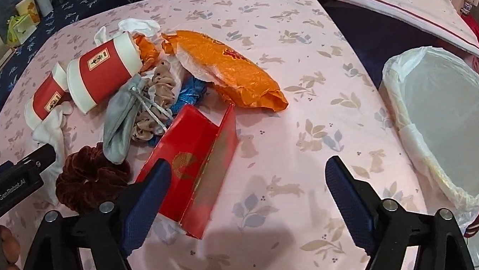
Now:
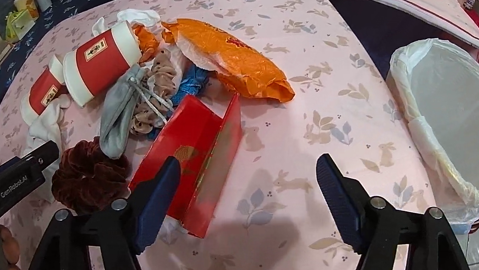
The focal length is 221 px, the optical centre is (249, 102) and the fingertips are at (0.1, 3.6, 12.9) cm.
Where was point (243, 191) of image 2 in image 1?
[238, 195]
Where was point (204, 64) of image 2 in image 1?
[202, 75]
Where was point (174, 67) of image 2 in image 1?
[174, 78]
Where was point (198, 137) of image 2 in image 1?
[195, 144]
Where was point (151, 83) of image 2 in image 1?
[152, 92]
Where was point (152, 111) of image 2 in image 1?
[152, 119]
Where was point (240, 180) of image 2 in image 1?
[235, 185]
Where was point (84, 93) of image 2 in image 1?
[87, 101]
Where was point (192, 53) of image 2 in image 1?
[191, 65]
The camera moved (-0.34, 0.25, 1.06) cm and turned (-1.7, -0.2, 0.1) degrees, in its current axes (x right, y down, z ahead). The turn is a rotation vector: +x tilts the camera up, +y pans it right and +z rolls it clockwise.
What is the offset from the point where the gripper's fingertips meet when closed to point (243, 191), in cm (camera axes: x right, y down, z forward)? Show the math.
In image 1: (238, 195)
Lens distortion: small
With the camera's turn undone = (238, 195) rotated by (1.7, 0.2, -0.1) degrees = (239, 187)
Parallax in x = 239 - 243 = -4 px, too small to triangulate
Depth ~ 15.7 cm
Right of the camera ~ -0.5 cm
Down from the camera ~ 6.7 cm
From the fingertips = (right, down, depth) - fingertips = (-0.5, 6.7, 15.7) - (0.1, 3.6, 12.9) = (-0.6, 3.1, 2.8) cm
Between the fingers? no
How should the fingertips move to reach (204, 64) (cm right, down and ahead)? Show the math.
In image 1: (202, 75)
Lens distortion: small
With the camera's turn undone = (202, 75) rotated by (1.7, 0.2, -0.1) degrees = (203, 68)
Parallax in y = 68 - 64 = 4 px, too small to triangulate
Depth ~ 17.4 cm
Right of the camera = (x - centre x) * depth / focal length = (204 - 249) * 17.4 / 221 = -3.5 cm
Down from the camera = (y - centre y) * depth / focal length = (64 - 102) * 17.4 / 221 = -3.0 cm
From the fingertips = (right, down, depth) - fingertips = (-3.5, -3.0, 17.4) - (0.1, 3.6, 12.9) = (-3.6, -6.6, 4.5) cm
Between the fingers? no
